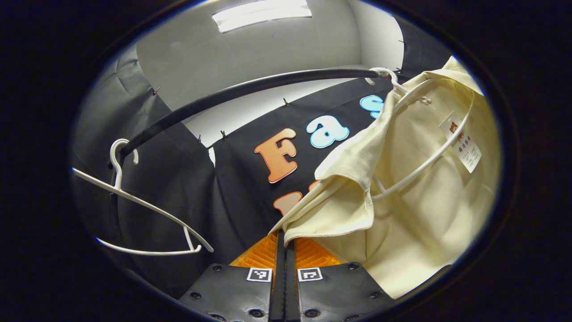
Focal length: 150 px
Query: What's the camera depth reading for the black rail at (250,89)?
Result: 13.3 cm
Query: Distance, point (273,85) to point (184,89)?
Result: 152.8 cm
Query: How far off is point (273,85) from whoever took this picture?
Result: 13.6 cm
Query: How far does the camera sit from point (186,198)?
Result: 50.2 cm
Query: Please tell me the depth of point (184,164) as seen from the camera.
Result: 58.1 cm
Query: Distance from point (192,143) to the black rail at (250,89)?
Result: 78.0 cm
